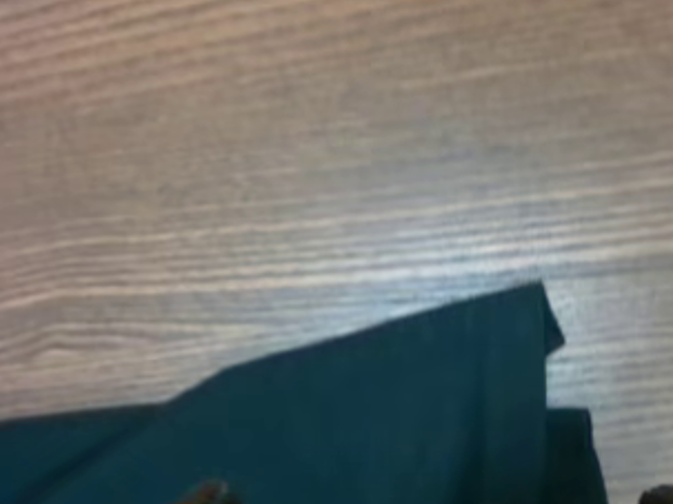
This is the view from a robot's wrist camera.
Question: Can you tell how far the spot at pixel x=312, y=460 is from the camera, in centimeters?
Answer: Estimated at 25.7 cm.

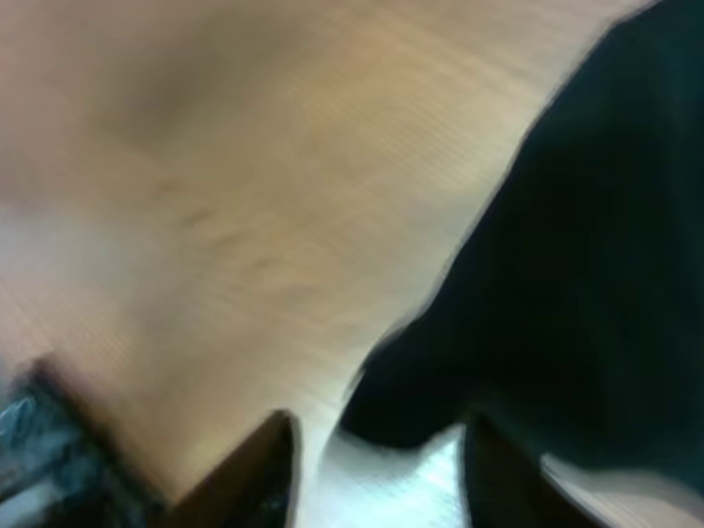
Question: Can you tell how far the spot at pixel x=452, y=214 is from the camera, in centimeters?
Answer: Estimated at 24.8 cm.

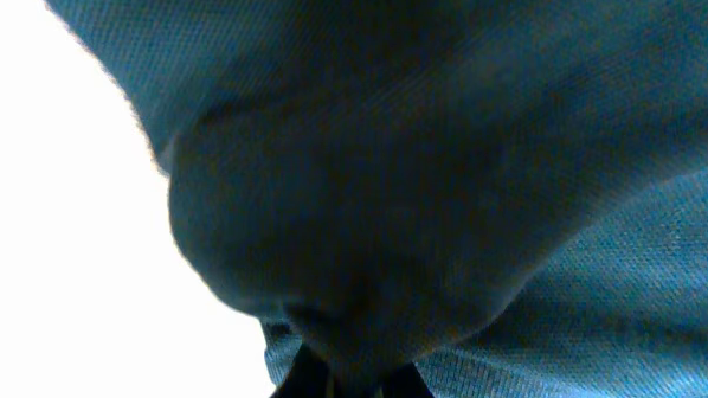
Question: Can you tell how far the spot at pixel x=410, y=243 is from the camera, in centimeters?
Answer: Estimated at 8.0 cm.

